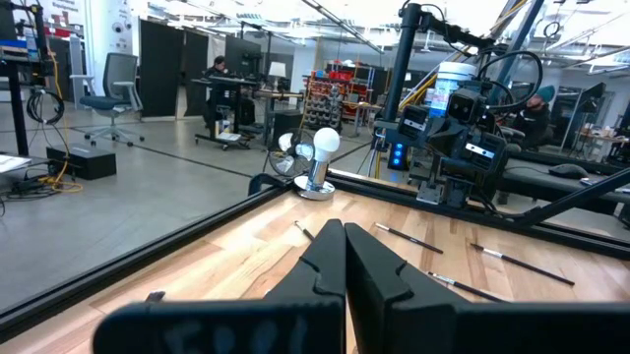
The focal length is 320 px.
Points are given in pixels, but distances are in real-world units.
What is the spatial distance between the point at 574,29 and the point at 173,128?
4497 millimetres

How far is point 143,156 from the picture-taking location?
9.294 feet

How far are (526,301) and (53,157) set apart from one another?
2.924 metres

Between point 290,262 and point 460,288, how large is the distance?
0.200 m

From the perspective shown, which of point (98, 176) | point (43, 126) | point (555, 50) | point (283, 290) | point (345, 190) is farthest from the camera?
point (555, 50)

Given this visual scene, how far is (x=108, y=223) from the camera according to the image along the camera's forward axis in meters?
1.812

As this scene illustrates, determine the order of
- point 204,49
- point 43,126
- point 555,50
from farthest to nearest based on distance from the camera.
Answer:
1. point 204,49
2. point 555,50
3. point 43,126

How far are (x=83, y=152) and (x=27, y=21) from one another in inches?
42.08

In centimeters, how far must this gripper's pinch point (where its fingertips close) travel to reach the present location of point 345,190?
51.4

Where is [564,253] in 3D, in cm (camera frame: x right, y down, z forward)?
(36.6, 10.9, 46.7)

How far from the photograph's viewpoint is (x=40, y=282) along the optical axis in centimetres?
134.4

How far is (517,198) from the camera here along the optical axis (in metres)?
0.658

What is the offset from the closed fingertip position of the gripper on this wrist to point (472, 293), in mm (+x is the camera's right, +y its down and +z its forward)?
(167, 111, 251)

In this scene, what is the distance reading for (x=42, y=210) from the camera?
1852mm

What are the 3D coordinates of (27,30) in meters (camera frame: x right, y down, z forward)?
(-2.147, -1.101, 2.336)

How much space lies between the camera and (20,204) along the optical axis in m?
1.893

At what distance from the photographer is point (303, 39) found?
4070 millimetres

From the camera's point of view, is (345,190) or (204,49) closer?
(345,190)

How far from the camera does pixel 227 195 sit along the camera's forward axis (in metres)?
2.310

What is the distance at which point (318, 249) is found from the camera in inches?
3.24

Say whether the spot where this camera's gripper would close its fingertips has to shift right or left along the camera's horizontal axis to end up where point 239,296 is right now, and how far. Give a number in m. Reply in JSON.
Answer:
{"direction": "left", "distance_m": 0.088}

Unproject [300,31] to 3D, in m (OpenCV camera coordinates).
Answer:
(-0.217, -1.886, 4.046)

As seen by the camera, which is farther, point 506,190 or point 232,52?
point 232,52

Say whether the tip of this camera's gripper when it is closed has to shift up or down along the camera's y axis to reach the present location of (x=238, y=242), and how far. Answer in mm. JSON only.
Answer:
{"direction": "down", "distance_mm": 61}

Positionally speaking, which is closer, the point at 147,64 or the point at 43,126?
the point at 43,126

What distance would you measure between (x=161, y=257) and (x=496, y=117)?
1.776ft

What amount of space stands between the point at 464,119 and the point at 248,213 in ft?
1.223
